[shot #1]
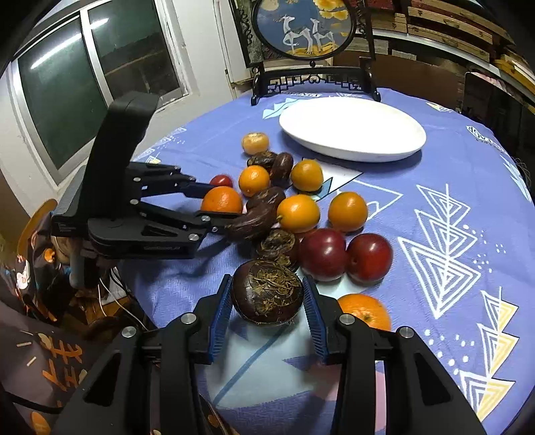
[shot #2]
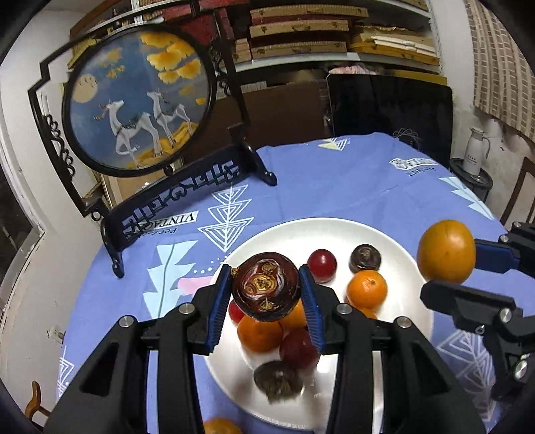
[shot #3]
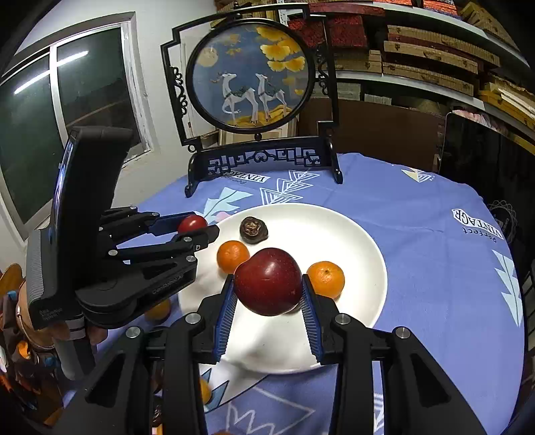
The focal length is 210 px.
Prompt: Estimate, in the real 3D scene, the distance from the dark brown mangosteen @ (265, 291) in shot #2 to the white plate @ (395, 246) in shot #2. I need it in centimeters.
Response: 20.1

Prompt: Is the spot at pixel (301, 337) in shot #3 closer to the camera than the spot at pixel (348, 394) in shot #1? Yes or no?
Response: no

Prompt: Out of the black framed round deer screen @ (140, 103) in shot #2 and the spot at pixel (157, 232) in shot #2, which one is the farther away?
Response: spot at pixel (157, 232) in shot #2

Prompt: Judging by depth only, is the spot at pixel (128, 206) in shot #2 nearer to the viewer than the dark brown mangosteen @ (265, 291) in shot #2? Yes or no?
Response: no

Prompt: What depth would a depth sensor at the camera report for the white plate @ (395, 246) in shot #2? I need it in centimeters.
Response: 21.9

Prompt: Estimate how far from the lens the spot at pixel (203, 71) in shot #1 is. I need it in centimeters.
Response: 110.6

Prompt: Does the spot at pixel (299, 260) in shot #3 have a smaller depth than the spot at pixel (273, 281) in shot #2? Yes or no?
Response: no

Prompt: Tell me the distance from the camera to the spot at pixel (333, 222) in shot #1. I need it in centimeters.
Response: 18.0

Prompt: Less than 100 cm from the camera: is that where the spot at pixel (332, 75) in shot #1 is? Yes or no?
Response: yes

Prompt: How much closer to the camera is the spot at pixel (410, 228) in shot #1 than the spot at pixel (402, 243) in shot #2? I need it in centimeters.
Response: 7.9

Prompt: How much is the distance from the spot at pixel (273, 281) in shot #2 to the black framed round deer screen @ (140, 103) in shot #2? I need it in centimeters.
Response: 37.2

